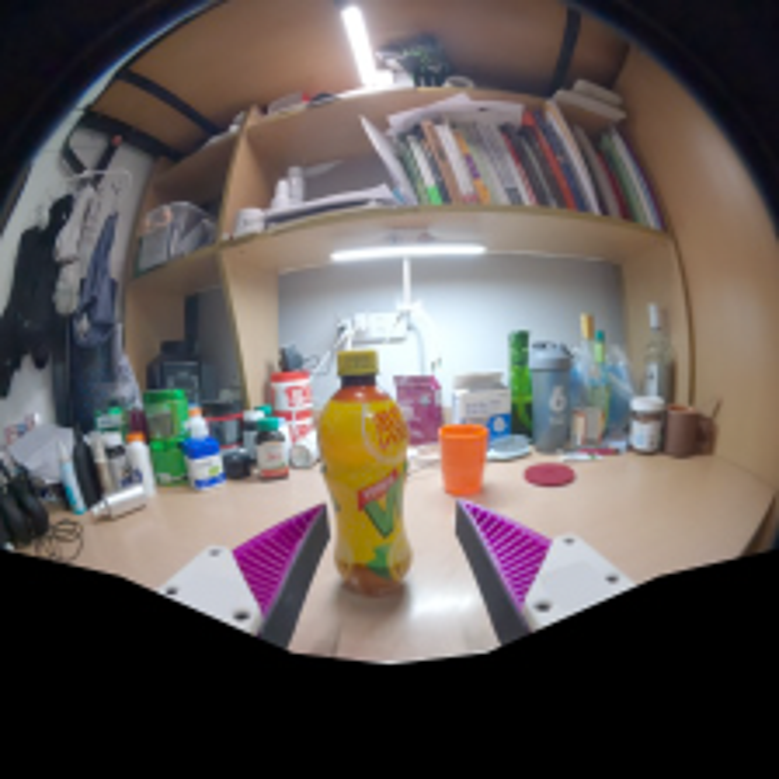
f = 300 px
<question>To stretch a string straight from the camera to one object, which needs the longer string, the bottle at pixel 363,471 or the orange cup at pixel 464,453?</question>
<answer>the orange cup</answer>
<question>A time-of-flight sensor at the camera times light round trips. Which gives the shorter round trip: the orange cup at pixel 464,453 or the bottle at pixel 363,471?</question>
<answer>the bottle</answer>
